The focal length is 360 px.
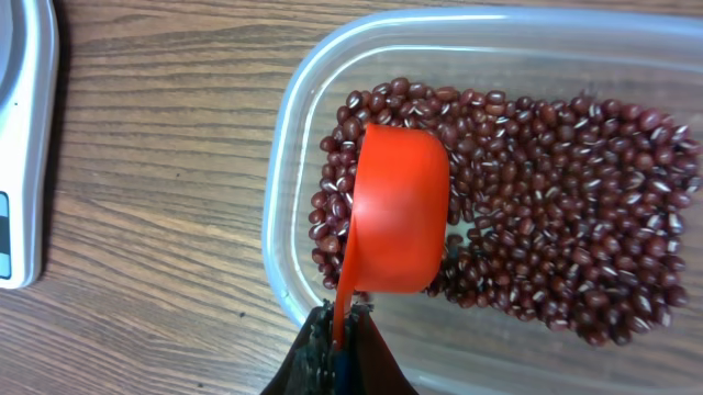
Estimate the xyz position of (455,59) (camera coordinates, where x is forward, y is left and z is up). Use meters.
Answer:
(0.172, -0.052, 0.066)

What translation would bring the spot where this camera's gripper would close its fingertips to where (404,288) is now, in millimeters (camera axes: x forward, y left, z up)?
(23, -19, 4)

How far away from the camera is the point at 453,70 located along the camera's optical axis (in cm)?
17.3

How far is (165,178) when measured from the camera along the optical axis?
8.41 inches

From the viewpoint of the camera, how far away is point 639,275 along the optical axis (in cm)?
13.2

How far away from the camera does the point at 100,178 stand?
223 millimetres

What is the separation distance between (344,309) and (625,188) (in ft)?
0.399

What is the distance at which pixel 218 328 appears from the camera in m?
0.205

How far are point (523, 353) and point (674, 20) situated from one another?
16.6 cm

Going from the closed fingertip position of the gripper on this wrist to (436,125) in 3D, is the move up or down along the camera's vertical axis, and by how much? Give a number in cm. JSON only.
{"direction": "up", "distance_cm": 6.4}

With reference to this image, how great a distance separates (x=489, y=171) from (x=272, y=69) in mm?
128

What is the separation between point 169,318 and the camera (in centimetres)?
21.2

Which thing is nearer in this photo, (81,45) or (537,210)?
(537,210)

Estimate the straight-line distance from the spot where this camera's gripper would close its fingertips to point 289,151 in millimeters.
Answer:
58

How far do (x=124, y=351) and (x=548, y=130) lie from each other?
26.2 cm

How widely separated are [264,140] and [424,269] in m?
0.124

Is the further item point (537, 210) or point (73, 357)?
point (73, 357)

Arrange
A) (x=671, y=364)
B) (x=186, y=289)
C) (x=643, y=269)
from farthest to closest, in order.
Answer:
(x=186, y=289)
(x=671, y=364)
(x=643, y=269)

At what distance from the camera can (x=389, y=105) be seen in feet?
0.498

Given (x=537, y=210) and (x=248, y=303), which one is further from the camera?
(x=248, y=303)

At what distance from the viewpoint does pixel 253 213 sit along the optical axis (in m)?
0.201

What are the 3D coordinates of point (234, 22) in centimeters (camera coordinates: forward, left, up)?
(20.5, 6.6, 10.0)

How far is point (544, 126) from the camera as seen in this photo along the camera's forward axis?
0.464 ft

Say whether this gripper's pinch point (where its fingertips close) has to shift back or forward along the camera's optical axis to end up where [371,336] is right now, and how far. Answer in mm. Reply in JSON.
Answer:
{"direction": "back", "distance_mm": 21}

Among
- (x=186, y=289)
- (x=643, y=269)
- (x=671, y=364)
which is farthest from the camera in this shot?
(x=186, y=289)

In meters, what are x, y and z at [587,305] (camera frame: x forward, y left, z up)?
(0.136, -0.092, -0.042)

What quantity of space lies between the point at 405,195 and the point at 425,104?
0.057m
